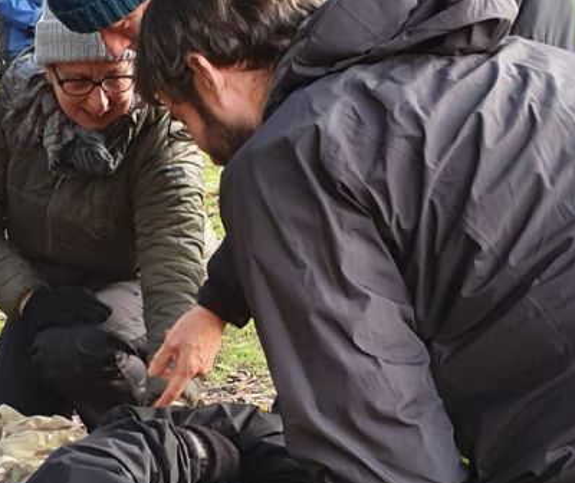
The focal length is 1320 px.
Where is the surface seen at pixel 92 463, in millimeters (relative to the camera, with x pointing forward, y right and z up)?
(2849, -426, -486)

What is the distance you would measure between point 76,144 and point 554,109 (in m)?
2.06

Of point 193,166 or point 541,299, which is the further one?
point 193,166

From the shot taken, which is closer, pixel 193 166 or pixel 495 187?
pixel 495 187

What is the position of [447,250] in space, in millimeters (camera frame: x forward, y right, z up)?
(2131, 255, -16)

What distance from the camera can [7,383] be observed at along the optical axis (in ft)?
14.0

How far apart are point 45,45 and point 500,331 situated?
72.8 inches

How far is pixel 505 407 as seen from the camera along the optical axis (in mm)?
2180

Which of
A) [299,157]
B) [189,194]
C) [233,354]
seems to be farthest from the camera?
[233,354]

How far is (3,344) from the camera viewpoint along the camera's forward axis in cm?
429

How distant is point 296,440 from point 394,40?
67 centimetres

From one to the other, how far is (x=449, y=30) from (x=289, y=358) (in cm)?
59

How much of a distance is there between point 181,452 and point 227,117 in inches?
40.0

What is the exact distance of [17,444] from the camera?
3.42 metres

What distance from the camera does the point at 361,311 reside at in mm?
2098

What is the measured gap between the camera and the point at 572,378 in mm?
2097

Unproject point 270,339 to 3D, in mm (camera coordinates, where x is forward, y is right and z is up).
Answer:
(2137, -27, -160)

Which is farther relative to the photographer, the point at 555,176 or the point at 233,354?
the point at 233,354

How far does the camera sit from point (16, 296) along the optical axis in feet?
13.8

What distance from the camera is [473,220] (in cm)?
210

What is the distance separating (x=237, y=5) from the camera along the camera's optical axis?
2.34 meters

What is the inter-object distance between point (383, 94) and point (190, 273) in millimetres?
1942

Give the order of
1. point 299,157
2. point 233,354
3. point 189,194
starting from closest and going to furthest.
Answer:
point 299,157
point 189,194
point 233,354
